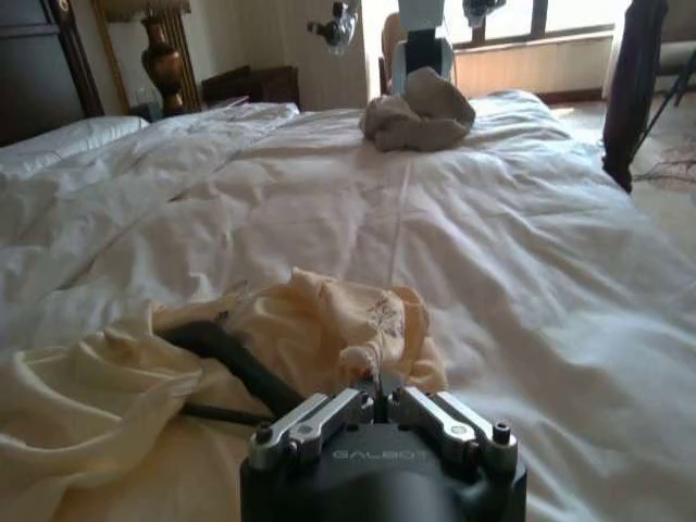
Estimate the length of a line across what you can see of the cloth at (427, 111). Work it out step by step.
Actual size ≈ 29.2 cm
Endpoints: (378, 147), (458, 90)
Size in the image = √((458 - 378)² + (147 - 90)²) = 98 px
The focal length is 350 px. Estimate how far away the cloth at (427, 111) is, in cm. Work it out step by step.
Depth = focal length · actual size / size in the image = 350 · 29.2 / 98 = 104.3 cm
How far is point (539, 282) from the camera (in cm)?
48.4
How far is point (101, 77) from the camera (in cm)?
186.6
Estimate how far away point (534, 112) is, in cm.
112.7
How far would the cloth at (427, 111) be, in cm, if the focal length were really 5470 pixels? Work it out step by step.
Depth = focal length · actual size / size in the image = 5470 · 29.2 / 98 = 1629.8 cm
